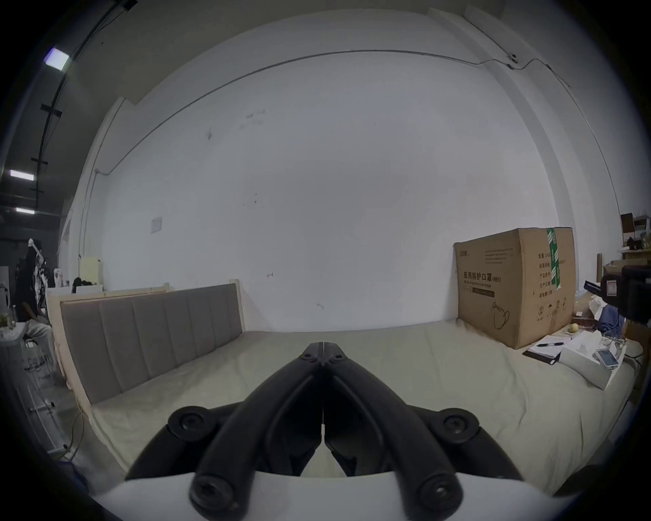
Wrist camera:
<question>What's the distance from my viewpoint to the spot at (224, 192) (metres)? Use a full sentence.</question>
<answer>The estimated depth of the spot at (224, 192) from the camera is 1.37 metres.</answer>
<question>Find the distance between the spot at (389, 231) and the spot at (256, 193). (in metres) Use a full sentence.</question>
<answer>The spot at (389, 231) and the spot at (256, 193) are 0.98 metres apart.</answer>
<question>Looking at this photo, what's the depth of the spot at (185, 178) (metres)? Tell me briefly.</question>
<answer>The scene depth at the spot at (185, 178) is 1.46 metres.</answer>
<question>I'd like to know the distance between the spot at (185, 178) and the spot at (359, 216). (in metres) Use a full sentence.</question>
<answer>Going straight from the spot at (185, 178) to the spot at (359, 216) covers 1.71 metres.</answer>
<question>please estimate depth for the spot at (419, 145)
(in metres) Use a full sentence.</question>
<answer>The picture puts the spot at (419, 145) at a depth of 1.14 metres.</answer>
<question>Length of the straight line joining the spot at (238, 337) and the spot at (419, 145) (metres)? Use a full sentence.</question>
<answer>The spot at (238, 337) and the spot at (419, 145) sit about 1.87 metres from each other.</answer>
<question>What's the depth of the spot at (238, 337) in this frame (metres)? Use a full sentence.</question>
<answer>The distance from the camera to the spot at (238, 337) comes out to 1.15 metres.</answer>
